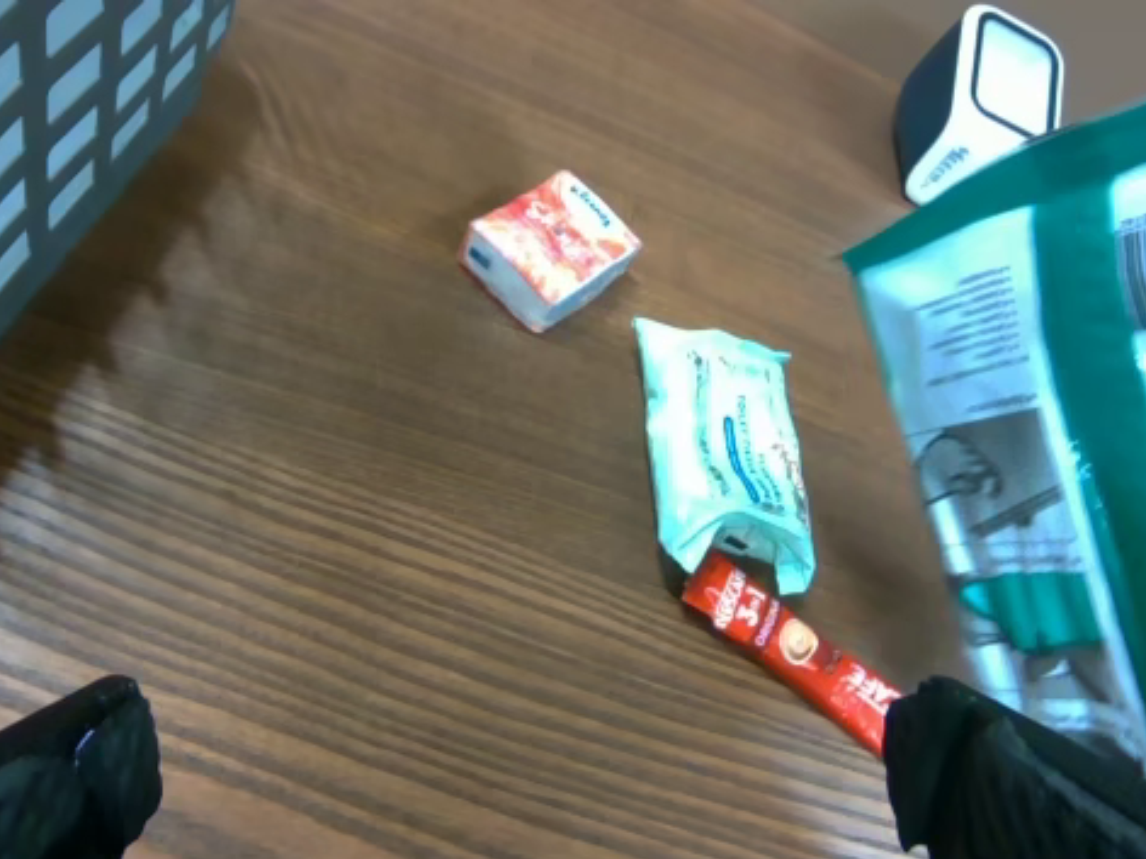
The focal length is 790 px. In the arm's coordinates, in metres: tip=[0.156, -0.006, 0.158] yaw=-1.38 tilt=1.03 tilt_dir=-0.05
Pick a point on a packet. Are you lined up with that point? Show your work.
Packet: pixel (717, 408)
Spot straight below the gripper: (317, 822)
Offset right in the image ≈ 0.140 m
Offset up in the image ≈ 0.162 m
Image right, in the arm's axes = (cos(yaw), sin(yaw)) = (cos(-1.38), sin(-1.38)) = (0.190, -0.982)
Image up, in the arm's axes = (-sin(yaw), cos(yaw)) = (0.982, 0.190)
Move = offset right × image right + offset up × image up = 0.140 × (0.190, -0.982) + 0.162 × (0.982, 0.190) = (0.186, -0.107) m
Target = tip + move = (0.156, -0.006) + (0.186, -0.107) = (0.342, -0.113) m
Distance to move = √(0.186² + (-0.107)²) = 0.215 m
Lined up (within 0.02 m)? 0.215 ≥ 0.02, so no
